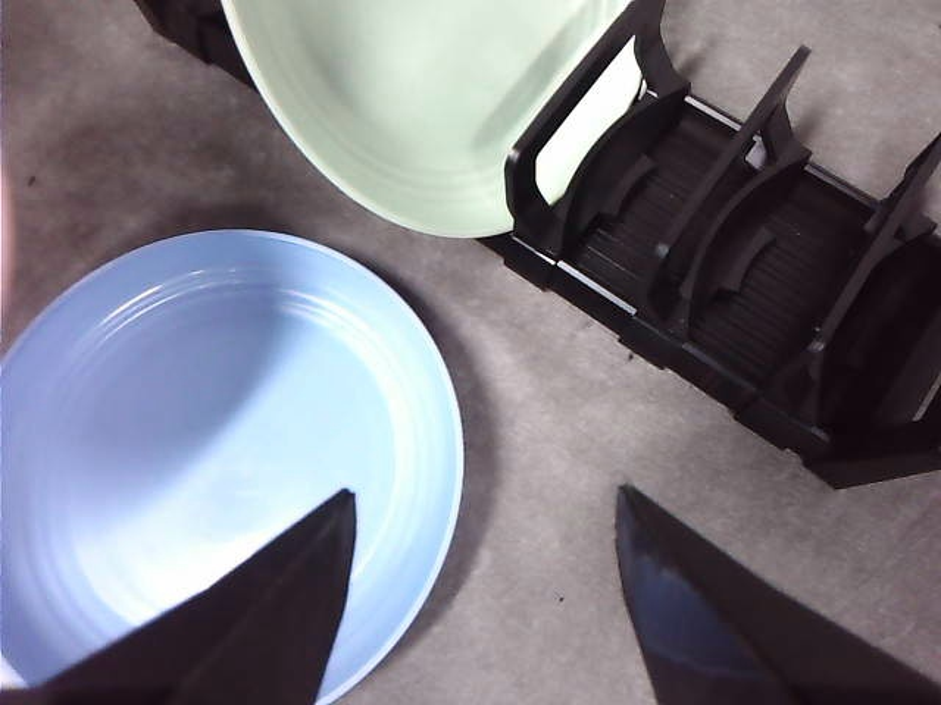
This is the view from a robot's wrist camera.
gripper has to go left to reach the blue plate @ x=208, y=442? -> yes
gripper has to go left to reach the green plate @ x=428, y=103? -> yes
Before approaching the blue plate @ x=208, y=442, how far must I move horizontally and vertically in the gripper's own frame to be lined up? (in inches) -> The sideways and vertical offset from the gripper's axis to the blue plate @ x=208, y=442 is 4.6 inches left and 2.6 inches down.
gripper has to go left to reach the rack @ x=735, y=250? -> no
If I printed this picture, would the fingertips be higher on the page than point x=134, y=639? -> Yes.
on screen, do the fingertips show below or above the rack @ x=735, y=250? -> In the image, the fingertips are below the rack @ x=735, y=250.
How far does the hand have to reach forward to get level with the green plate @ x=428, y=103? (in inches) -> The green plate @ x=428, y=103: 7.3 inches.
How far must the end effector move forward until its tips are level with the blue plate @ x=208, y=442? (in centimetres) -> That'd be 14.3 centimetres.
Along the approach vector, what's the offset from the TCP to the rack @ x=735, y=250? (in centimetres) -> About 18.1 centimetres, forward only.
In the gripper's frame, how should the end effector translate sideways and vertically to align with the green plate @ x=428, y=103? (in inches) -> The gripper should go 0.9 inches left and 2.7 inches up.
